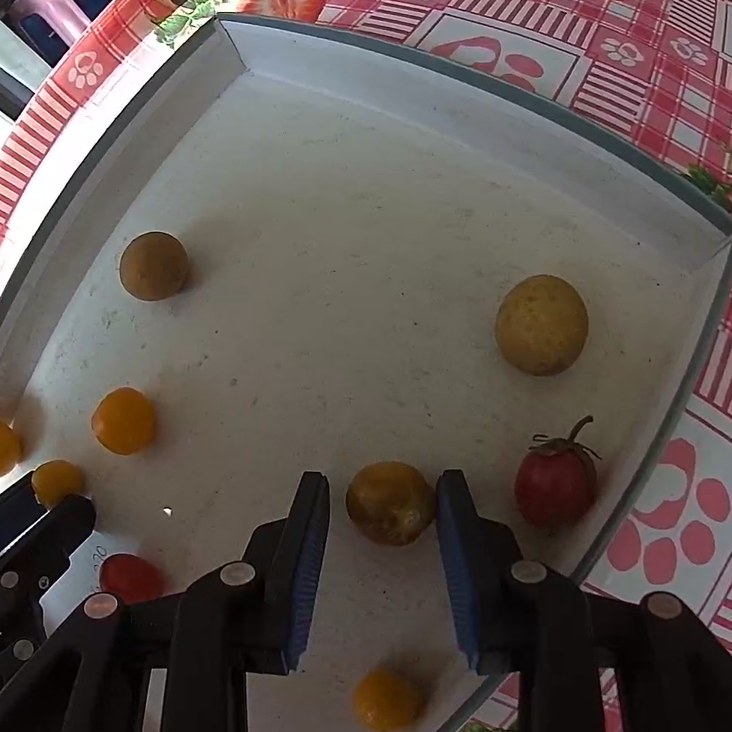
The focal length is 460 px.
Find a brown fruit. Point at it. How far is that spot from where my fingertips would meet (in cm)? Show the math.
Where the fingertips would meet: pixel (383, 498), depth ≈ 12.9 cm
Brown fruit: pixel (389, 496), depth ≈ 10.9 cm
Ahead = object depth − fingertip depth = 10.9 − 12.9 = -2.0 cm
Right of the fingertips ≈ 0.1 cm
Down from the fingertips ≈ -0.6 cm
Distance = √(ahead² + right² + down²) = √((-2.0)² + 0.1² + (-0.6)²) = 2.1 cm
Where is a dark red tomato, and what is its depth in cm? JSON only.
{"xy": [555, 476], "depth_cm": 10.6}
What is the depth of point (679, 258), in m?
0.119
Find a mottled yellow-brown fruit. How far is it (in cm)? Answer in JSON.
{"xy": [542, 314], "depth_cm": 10.9}
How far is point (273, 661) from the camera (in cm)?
6.3
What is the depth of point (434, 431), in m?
0.130
